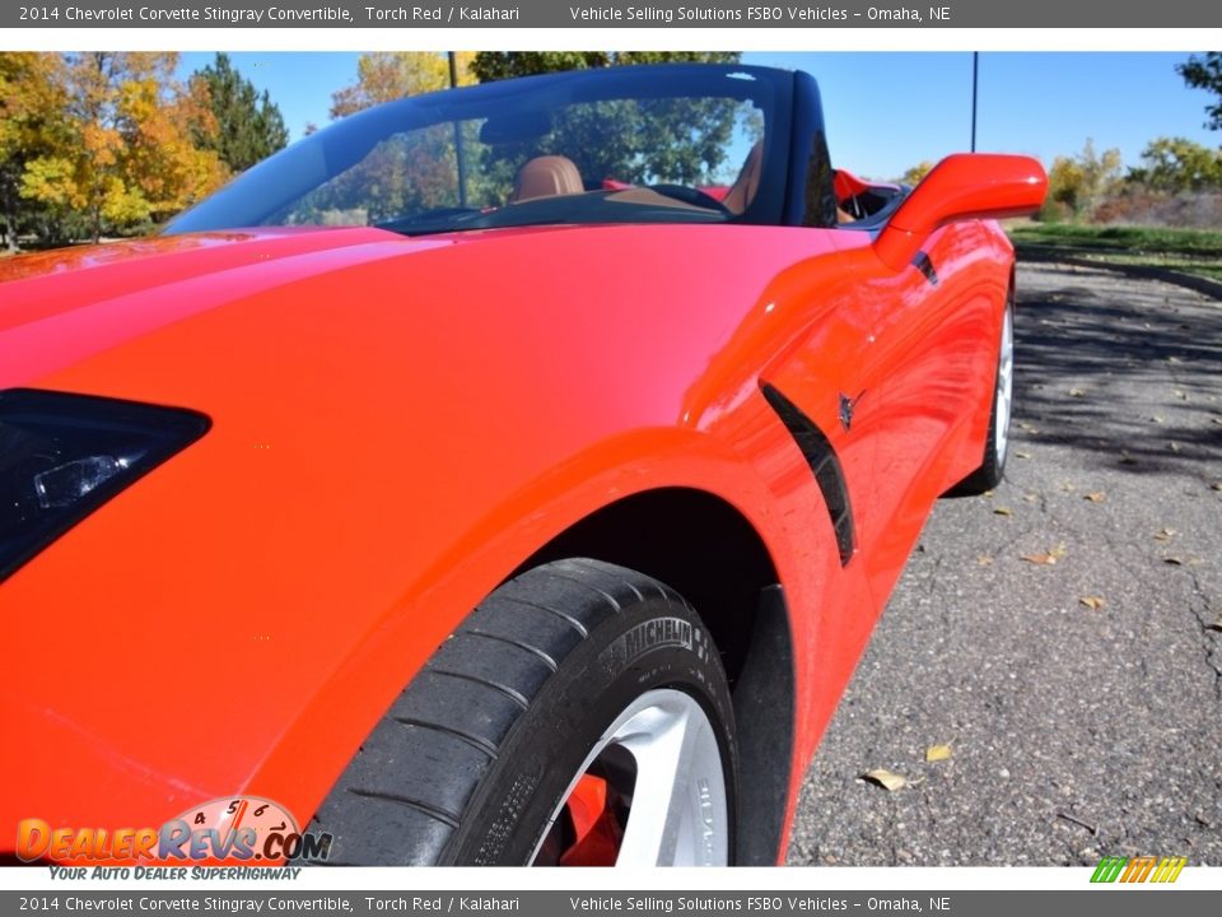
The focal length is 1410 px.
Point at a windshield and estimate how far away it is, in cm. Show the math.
Location: (527, 158)
Endpoints: (171, 224), (777, 127)
Size in the image = √((777 − 171)² + (224 − 127)²) = 614 px
Actual size ≈ 120.2 cm
Distance = focal length × actual size ÷ size in the image = 1410 × 120.2 ÷ 614 = 276.0 cm
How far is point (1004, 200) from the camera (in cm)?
252.4
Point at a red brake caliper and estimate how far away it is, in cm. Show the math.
Location: (592, 825)
Endpoints: (589, 774), (593, 865)
Size in the image = √((593 − 589)² + (865 − 774)²) = 91 px
Actual size ≈ 10.8 cm
Distance = focal length × actual size ÷ size in the image = 1410 × 10.8 ÷ 91 = 167.3 cm
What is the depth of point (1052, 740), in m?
2.623
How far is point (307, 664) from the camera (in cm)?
133.7
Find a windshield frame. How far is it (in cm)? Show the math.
Location: (483, 99)
Endpoints: (162, 232), (788, 110)
Size in the image = √((788 − 162)² + (232 − 110)²) = 638 px
Actual size ≈ 127.4 cm
Distance = focal length × actual size ÷ size in the image = 1410 × 127.4 ÷ 638 = 281.6 cm
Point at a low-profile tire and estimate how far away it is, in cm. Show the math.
Location: (551, 735)
Endpoints: (318, 811), (723, 678)
Size in the image = √((723 − 318)² + (811 − 678)²) = 426 px
Actual size ≈ 46.3 cm
Distance = focal length × actual size ÷ size in the image = 1410 × 46.3 ÷ 426 = 153.2 cm
